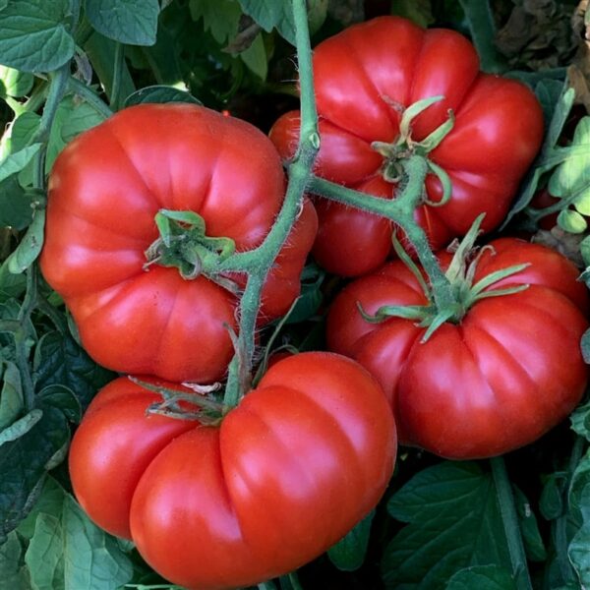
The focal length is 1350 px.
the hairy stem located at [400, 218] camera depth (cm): 43.0
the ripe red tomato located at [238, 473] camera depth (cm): 38.9
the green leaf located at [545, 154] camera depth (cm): 49.1
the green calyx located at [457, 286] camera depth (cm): 45.8
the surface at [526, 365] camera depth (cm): 44.2
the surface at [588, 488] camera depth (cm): 43.8
